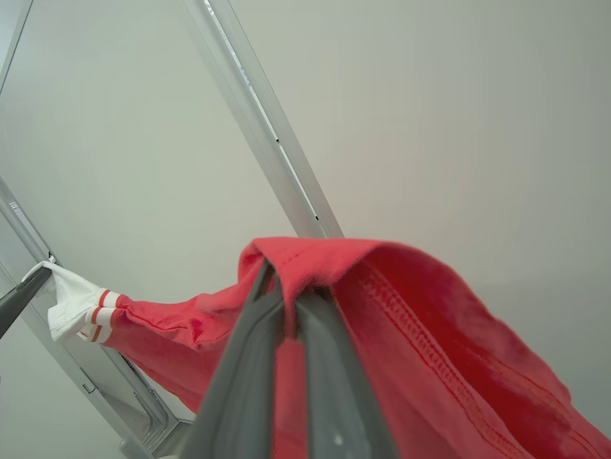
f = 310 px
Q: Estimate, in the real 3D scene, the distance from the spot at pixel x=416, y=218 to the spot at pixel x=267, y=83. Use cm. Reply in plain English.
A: In the real scene, the spot at pixel x=416, y=218 and the spot at pixel x=267, y=83 are separated by 28.0 centimetres, point to point.
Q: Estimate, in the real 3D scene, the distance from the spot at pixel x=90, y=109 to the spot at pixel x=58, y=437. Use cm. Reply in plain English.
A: In the real scene, the spot at pixel x=90, y=109 and the spot at pixel x=58, y=437 are separated by 91.4 centimetres, point to point.
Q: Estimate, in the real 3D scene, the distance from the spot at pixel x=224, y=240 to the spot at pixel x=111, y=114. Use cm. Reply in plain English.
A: In the real scene, the spot at pixel x=224, y=240 and the spot at pixel x=111, y=114 are separated by 35.7 centimetres, point to point.
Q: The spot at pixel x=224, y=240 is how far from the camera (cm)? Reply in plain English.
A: The z-distance from the camera to the spot at pixel x=224, y=240 is 61.6 centimetres.
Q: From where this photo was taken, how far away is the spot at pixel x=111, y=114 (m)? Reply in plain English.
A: The z-distance from the camera to the spot at pixel x=111, y=114 is 0.616 metres.
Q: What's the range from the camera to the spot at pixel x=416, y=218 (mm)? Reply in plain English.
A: In camera coordinates, the spot at pixel x=416, y=218 has a depth of 430 millimetres.
